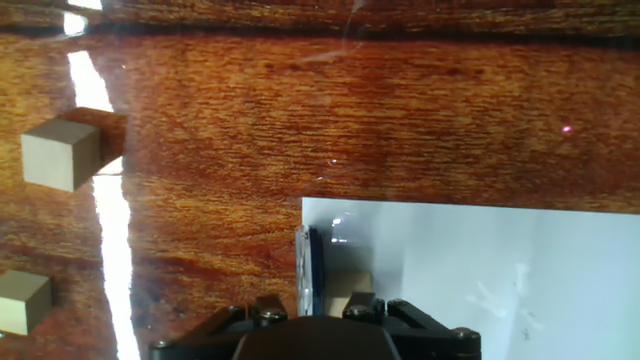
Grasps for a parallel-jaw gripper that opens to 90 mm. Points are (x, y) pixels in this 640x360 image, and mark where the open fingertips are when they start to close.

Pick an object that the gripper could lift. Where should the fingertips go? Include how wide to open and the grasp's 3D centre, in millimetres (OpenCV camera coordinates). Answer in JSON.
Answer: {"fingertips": [[14, 141], [129, 151]], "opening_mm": 73, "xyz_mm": [-156, -18, 281]}

